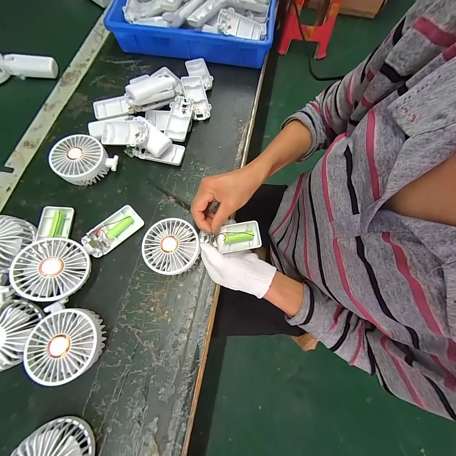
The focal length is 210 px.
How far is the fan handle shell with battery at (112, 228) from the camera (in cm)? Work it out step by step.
Endpoints: (86, 251), (137, 213)
Physical size: about 10.7 cm
Size in pixels = sqrt((137 - 86)^2 + (251 - 213)^2) = 64 px
Depth = focal length * physical size / size in pixels = 210 * 10.7 / 64 = 35.1 cm
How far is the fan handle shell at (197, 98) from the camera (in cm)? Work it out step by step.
Endpoints: (189, 76), (204, 120)
Physical size: about 10.0 cm
Size in pixels = sqrt((204 - 189)^2 + (120 - 76)^2) = 46 px
Depth = focal length * physical size / size in pixels = 210 * 10.0 / 46 = 45.7 cm
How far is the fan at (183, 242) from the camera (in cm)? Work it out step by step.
Endpoints: (142, 254), (258, 225)
Physical size: about 19.0 cm
Size in pixels = sqrt((258 - 142)^2 + (254 - 225)^2) = 120 px
Depth = focal length * physical size / size in pixels = 210 * 19.0 / 120 = 33.2 cm
